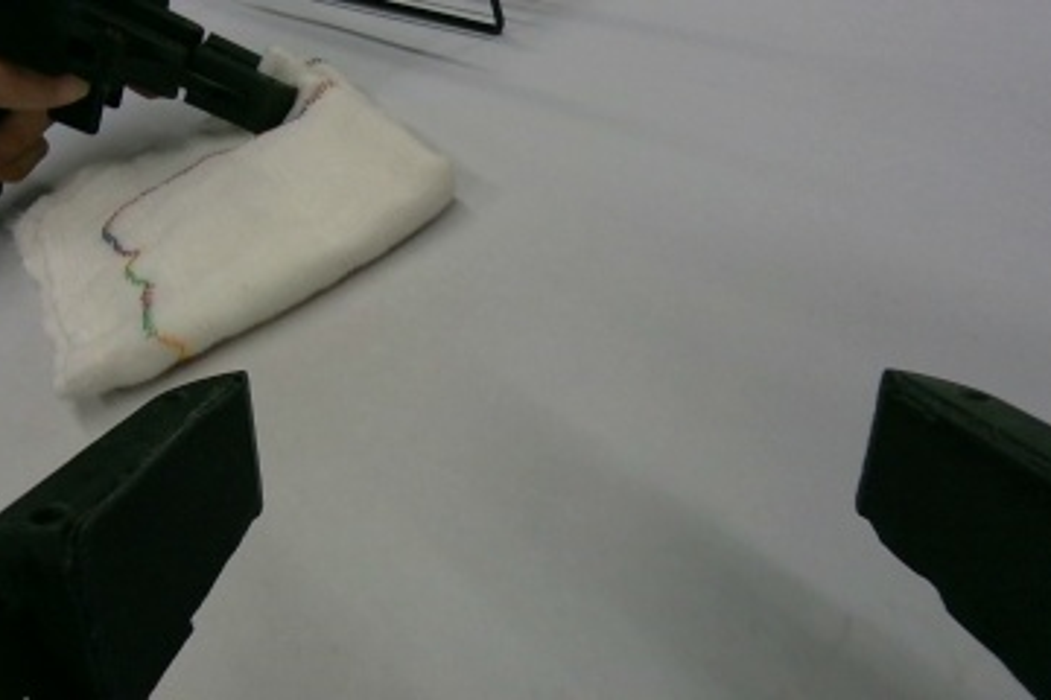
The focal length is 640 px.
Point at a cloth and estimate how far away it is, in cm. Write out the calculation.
Position in the image: (191, 237)
Edges: (47, 329), (383, 117)
Apparent size = sqrt((383 - 47)^2 + (329 - 117)^2) = 397 px
True size: about 13.8 cm
Depth = focal length * true size / apparent size = 640 * 13.8 / 397 = 22.2 cm
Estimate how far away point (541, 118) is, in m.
0.250
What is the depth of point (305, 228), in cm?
21.1
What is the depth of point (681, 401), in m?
0.161
